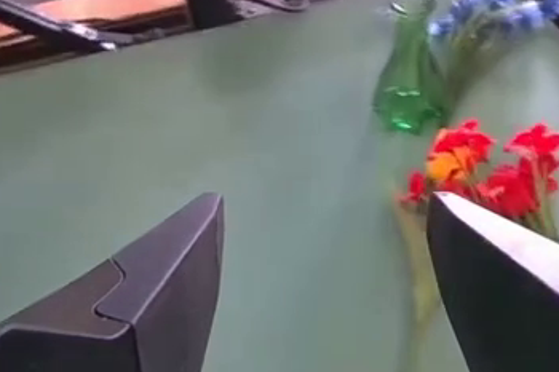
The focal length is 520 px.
Ignoring left-right and up-down, how far ahead of the fingers along the gripper's axis is the green vase at (411, 85)? (Unit: inches) Reply in plain English.
=> Ignoring sideways offset, the green vase at (411, 85) is ahead of the fingertips along the approach axis by 14.3 inches.
What's the left-right separation from the fingertips to the green vase at (411, 85)? (Unit: inches) Reply in plain English.
=> The lateral move that lines the hand up with the green vase at (411, 85) is 3.9 inches right.
